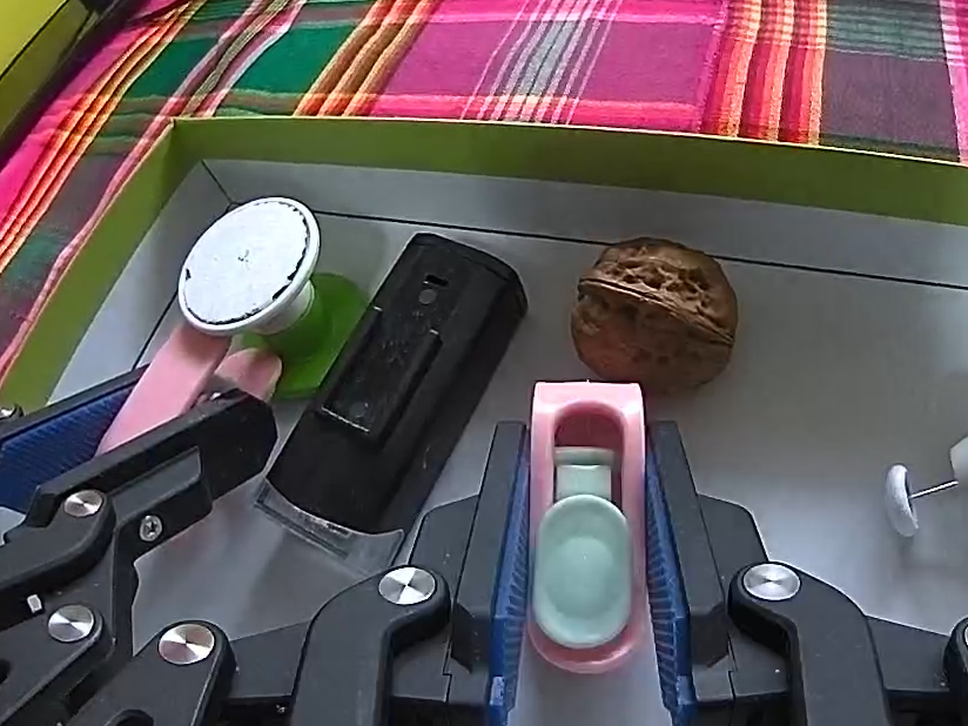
Operator: With the camera held level facing north, which way from centre lies the brown walnut, east or west?
Robot: east
Operator: If the brown walnut were pushed sideways toward the image's nearest edge, would it go right or left?
Robot: right
